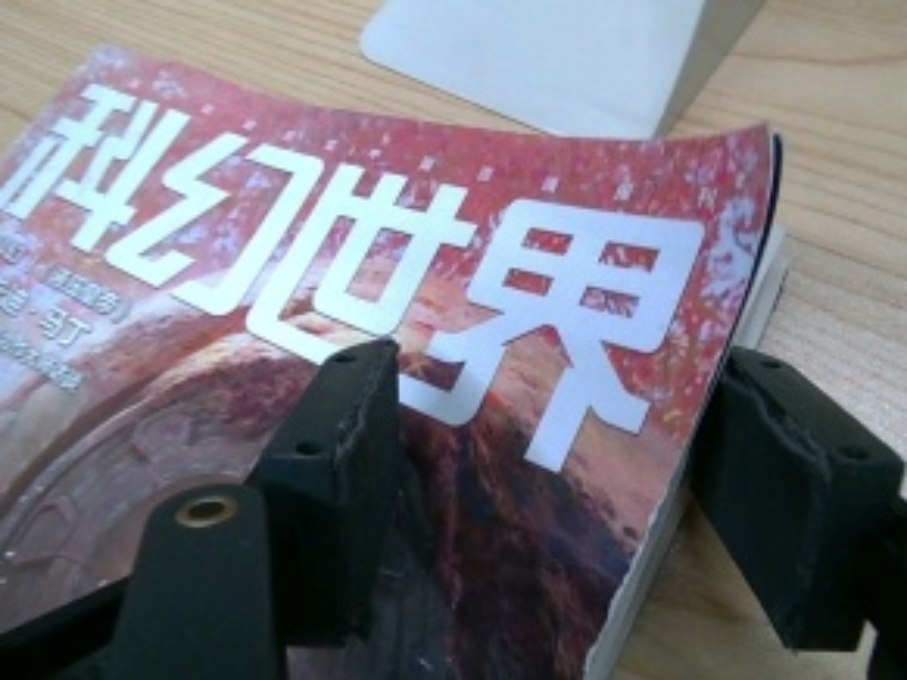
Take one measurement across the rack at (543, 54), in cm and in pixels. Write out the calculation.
True span ≈ 7.3 cm
Edge pixels: (394, 70), (715, 70)
Span in pixels = 715 − 394 = 321 px
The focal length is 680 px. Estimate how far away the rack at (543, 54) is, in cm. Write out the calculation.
Distance from the camera = focal length × true span ÷ span in pixels = 680 × 7.3 ÷ 321 = 15.5 cm
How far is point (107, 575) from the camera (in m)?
0.114
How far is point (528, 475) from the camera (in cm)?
8.2
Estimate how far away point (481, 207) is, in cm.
11.1
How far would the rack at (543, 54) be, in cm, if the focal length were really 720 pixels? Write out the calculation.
Distance from the camera = focal length × true span ÷ span in pixels = 720 × 7.3 ÷ 321 = 16.4 cm
